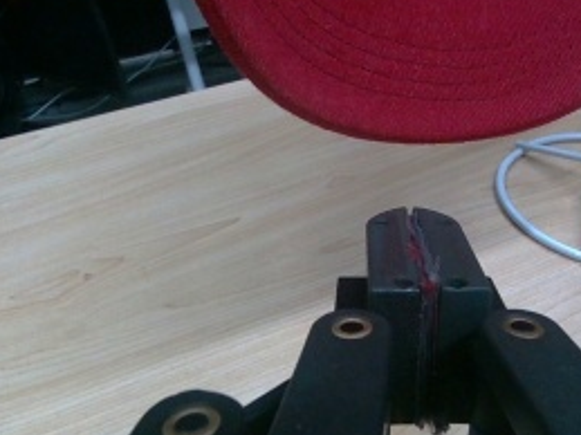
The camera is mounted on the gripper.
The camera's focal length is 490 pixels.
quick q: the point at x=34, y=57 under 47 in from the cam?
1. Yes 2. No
2
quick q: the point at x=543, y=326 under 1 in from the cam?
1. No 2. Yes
1
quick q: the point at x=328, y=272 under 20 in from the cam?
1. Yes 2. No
1
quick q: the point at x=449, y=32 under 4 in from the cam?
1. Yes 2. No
2
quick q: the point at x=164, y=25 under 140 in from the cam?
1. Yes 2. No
1
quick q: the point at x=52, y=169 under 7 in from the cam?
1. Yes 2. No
2
